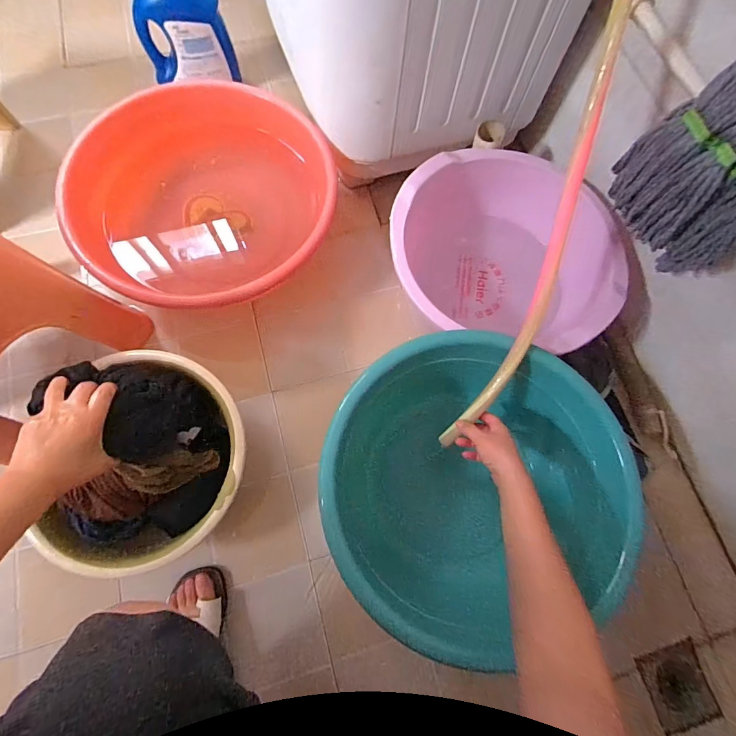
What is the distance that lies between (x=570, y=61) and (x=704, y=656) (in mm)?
1070

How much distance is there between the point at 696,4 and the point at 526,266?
39.9cm

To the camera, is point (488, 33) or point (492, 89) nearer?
point (488, 33)

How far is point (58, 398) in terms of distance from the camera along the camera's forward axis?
0.441 m

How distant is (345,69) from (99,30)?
84.3 centimetres

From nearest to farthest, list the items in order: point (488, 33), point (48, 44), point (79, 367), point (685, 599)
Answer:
1. point (79, 367)
2. point (488, 33)
3. point (685, 599)
4. point (48, 44)

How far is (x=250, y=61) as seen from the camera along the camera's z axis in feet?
3.168

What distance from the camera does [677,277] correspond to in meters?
0.638

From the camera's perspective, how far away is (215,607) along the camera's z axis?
0.605m

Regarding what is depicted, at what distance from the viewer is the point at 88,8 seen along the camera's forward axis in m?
1.002

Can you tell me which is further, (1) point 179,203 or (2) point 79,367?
(1) point 179,203

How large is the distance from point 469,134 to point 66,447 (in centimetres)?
79.9

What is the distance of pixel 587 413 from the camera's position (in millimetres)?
575

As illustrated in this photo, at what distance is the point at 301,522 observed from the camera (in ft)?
2.206

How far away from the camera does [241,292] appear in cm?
63.0

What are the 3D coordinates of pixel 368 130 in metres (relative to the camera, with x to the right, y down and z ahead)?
(0.001, -0.414, 0.674)

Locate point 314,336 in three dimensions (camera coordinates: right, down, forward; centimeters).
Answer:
(-11.8, -6.9, 84.5)

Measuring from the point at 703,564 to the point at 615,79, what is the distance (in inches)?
34.75

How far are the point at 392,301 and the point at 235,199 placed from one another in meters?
0.383

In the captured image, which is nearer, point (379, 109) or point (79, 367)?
point (79, 367)

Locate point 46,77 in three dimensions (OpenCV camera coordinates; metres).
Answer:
(-0.779, -0.704, 0.936)

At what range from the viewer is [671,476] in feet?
2.420

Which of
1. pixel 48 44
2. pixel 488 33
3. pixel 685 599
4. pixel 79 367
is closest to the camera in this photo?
pixel 79 367
